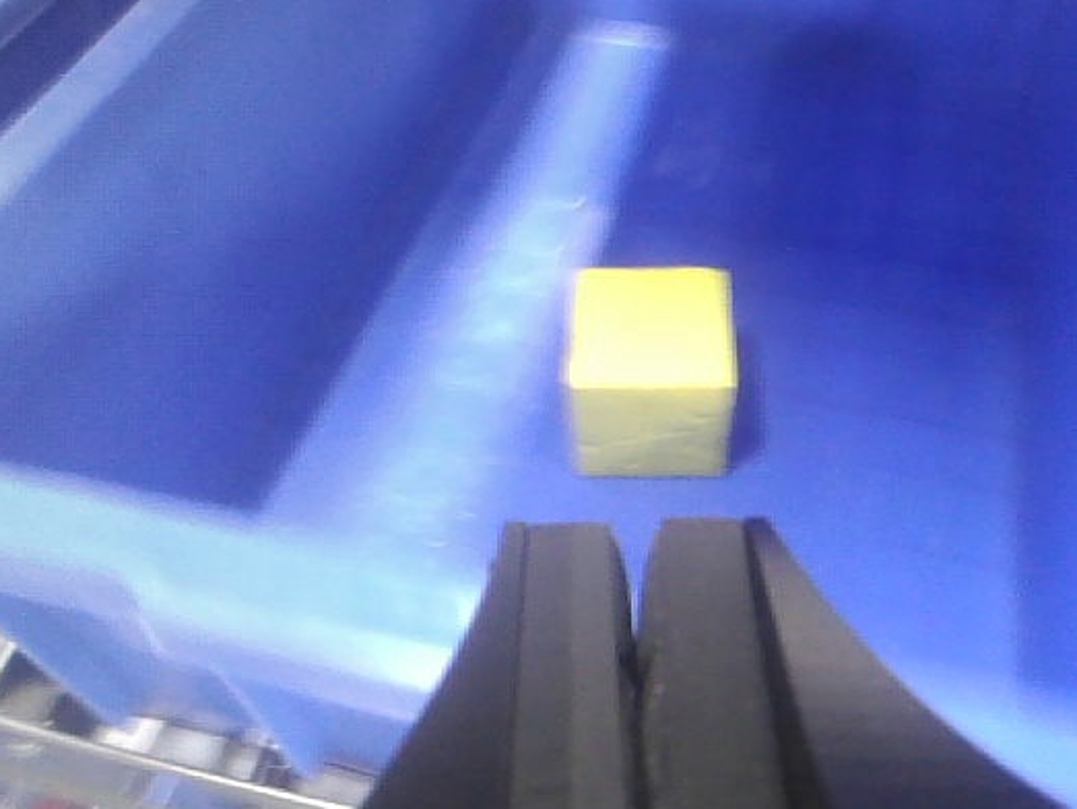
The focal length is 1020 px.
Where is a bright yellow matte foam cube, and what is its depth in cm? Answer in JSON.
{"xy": [653, 364], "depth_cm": 35.5}
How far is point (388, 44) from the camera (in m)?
0.461
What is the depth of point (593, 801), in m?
0.070
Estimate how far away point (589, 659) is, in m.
0.087
